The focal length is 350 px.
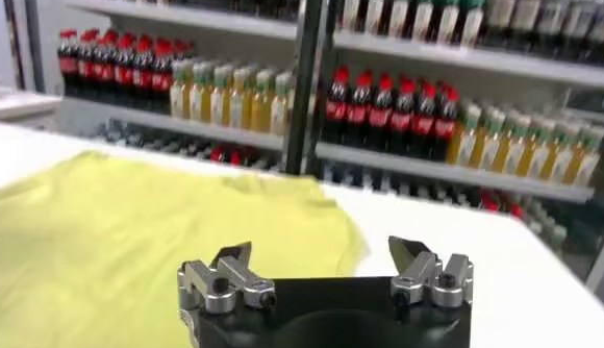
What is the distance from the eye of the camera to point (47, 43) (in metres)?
1.24

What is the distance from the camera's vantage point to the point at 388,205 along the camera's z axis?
454 mm

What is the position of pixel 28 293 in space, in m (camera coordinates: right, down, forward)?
(-0.226, 0.098, 0.291)

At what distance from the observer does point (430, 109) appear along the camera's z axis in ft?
2.58

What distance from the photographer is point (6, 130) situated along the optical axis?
566 millimetres

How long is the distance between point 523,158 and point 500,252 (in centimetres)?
58.1

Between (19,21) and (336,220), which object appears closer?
(336,220)

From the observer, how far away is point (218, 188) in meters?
0.46

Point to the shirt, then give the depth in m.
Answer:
(114, 238), 0.356 m

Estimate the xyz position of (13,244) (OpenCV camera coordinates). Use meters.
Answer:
(-0.279, 0.068, 0.342)

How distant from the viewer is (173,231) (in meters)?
0.37

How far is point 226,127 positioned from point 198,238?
0.60m

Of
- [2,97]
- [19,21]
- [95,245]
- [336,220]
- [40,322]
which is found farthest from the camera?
[19,21]

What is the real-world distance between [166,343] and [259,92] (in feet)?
2.38

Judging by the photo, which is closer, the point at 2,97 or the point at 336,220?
the point at 336,220

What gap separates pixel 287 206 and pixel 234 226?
7.4 cm

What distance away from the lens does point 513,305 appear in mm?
311

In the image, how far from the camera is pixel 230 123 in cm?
92.5
